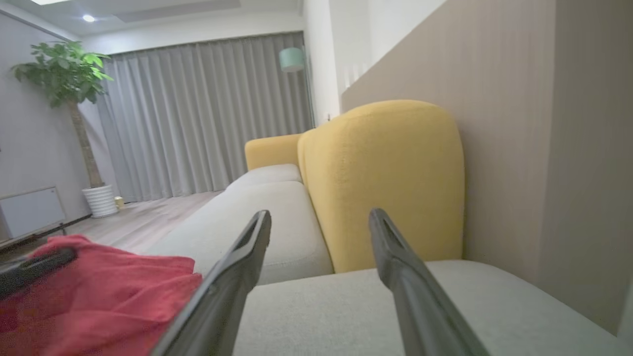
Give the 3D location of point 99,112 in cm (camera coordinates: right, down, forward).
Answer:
(-306.7, -120.7, 332.1)

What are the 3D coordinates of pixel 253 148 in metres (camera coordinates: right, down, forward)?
(-0.735, -0.577, 2.843)

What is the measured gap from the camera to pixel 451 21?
0.541m

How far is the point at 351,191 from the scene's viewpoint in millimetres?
520

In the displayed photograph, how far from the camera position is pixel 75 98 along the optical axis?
8.808ft

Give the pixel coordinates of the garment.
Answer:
(99, 292)

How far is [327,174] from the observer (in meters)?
0.571

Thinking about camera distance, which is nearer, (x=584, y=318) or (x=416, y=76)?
(x=584, y=318)

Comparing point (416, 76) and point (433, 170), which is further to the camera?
point (416, 76)

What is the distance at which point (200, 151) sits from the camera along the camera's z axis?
359.0 cm

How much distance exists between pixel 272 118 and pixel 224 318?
379.5cm

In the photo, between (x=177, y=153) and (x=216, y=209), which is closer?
(x=216, y=209)

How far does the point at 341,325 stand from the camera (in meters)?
0.310

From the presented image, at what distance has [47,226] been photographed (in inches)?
81.10

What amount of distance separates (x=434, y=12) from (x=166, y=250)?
0.941m

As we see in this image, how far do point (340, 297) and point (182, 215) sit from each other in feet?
8.498

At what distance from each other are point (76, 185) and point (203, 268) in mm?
3417

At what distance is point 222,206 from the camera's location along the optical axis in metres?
1.070
